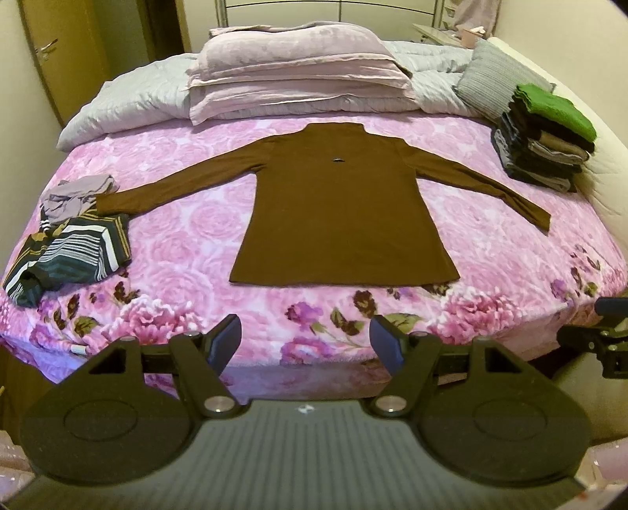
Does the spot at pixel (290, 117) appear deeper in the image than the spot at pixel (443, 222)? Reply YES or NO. YES
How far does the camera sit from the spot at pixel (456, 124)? The spot at pixel (456, 124) sits about 36.9 inches away.
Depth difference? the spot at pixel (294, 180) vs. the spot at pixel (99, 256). 7.6 inches behind.
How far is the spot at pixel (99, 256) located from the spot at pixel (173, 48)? ~130.6 inches
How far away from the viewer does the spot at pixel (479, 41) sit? Maybe 34.4 inches.
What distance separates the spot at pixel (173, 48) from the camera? The depth is 98.4 inches.
